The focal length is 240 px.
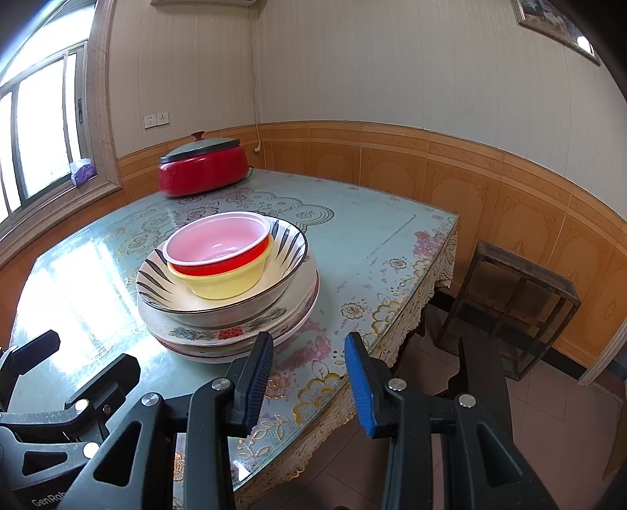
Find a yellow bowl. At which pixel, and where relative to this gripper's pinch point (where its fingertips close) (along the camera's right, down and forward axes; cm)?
(227, 283), offset (-7.6, -2.8, 8.8)

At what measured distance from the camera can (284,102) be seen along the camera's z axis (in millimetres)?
1401

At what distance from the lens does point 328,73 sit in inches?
42.70

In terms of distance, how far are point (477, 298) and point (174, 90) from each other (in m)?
2.217

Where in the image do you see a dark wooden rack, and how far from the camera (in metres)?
(513, 306), 0.902 metres

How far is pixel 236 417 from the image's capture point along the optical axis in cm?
6.6

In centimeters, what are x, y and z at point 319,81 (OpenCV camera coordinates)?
(7.0, -119.0, 115.0)

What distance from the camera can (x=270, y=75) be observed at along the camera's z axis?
1.319m

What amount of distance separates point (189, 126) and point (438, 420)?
1.779m

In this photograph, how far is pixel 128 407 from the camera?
16.0 cm

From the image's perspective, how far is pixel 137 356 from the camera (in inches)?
8.36

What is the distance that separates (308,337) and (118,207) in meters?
1.523

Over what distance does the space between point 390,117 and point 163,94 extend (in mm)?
1376

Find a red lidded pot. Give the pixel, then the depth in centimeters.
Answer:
(202,169), 63.0 centimeters

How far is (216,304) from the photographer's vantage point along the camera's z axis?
0.234 m

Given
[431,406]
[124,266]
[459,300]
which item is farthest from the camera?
[459,300]

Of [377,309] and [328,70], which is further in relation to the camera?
[328,70]

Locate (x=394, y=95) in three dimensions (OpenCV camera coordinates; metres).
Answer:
(0.447, -0.928, 0.943)

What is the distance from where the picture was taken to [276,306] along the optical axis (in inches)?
8.40

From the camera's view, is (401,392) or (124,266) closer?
(401,392)

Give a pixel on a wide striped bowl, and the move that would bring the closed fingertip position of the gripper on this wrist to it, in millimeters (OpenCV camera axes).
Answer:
(290,251), offset (-21, -61, 131)
